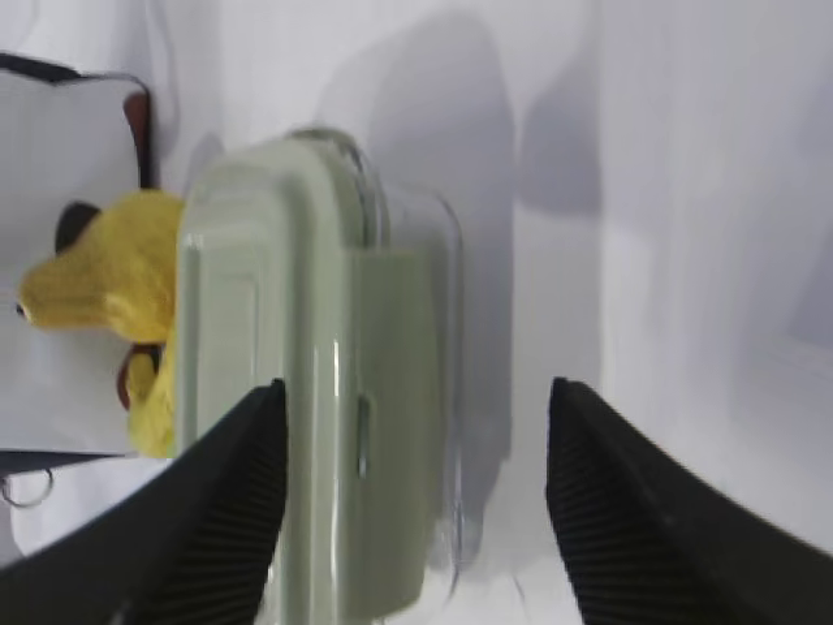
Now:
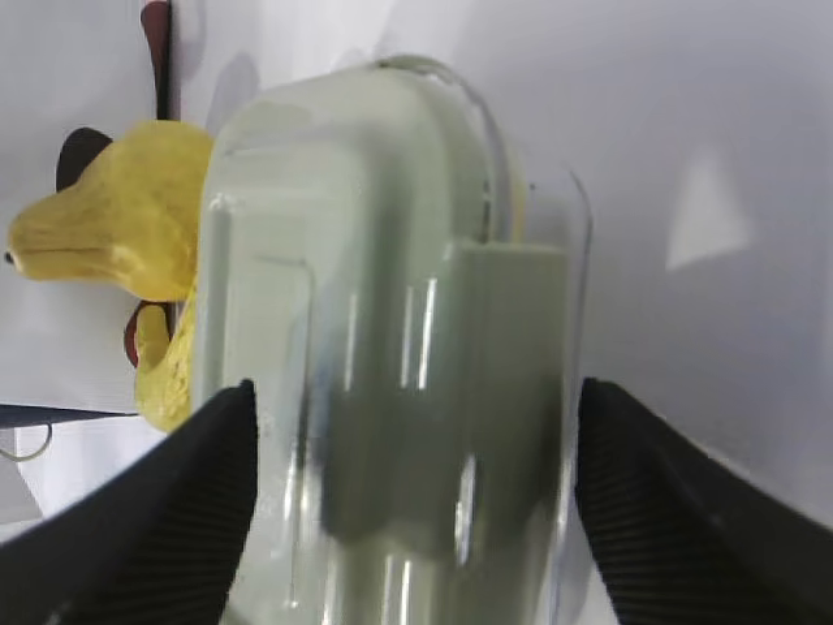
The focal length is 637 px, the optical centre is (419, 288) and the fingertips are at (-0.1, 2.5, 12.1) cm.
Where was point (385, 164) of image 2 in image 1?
[297, 201]
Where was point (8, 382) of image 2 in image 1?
[16, 427]
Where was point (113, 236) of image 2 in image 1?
[106, 286]
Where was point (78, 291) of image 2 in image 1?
[77, 338]
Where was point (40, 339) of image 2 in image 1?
[44, 386]
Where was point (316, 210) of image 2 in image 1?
[257, 238]
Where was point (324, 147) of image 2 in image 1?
[259, 194]
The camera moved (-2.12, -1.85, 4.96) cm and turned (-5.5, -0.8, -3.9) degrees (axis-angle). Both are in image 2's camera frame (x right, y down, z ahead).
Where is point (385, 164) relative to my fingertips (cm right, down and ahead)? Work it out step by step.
Same point in image 1: (297, 201)
Lens distortion: small
With the camera's turn undone = (297, 201) rotated by (5.5, 0.8, 3.9) degrees = (312, 130)
Disparity in x = 312 - 385 = -73 px
Pixels from centre = 312 - 419 = -107 px
Depth = (focal length · move right - pixels from centre · move ahead) / disparity = (637 · (-2.12) - (-107) · 4.96) / (-73) = (-1350.44 - (-530.72)) / (-73) = -819.72 / (-73) = 11.2 cm
Right of the camera = (x - centre x) · depth / focal length = (385 - 419) · 11.2 / 637 = -0.6 cm
Down from the camera = (y - centre y) · depth / focal length = (164 - 288) · 11.2 / 637 = -2.2 cm
Offset = (right, down, depth) - fingertips = (-0.6, -2.2, 11.2) - (-0.1, 2.5, 12.1) = (-0.5, -4.7, -0.9) cm
Between the fingers? no
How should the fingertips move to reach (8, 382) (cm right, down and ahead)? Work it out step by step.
Same point in image 1: (16, 427)
Lens distortion: small
With the camera's turn undone = (16, 427) rotated by (5.5, 0.8, 3.9) degrees = (28, 337)
Disparity in y = 337 - 382 = -45 px
Pixels from centre = 337 - 288 = 49 px
Depth = (focal length · move down - pixels from centre · move ahead) / disparity = (637 · (-1.85) - 49 · 4.96) / (-45) = (-1178.45 - 243.04) / (-45) = -1421.49 / (-45) = 31.6 cm
Right of the camera ≈ -20.2 cm
Down from the camera ≈ 4.6 cm
Offset = (right, down, depth) - fingertips = (-20.2, 4.6, 31.6) - (-0.1, 2.5, 12.1) = (-20.1, 2.1, 19.5) cm
Between the fingers? no
